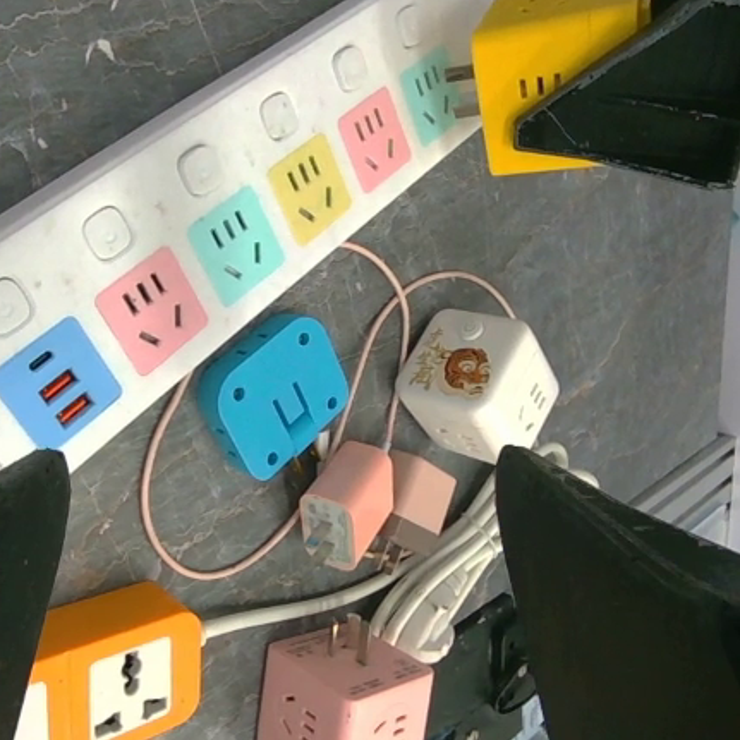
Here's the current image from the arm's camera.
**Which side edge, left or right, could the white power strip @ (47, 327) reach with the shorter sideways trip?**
Left

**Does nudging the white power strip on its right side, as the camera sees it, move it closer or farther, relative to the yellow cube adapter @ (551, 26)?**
Farther

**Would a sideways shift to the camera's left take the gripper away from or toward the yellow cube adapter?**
Away from

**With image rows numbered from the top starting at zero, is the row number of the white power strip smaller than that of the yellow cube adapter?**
No

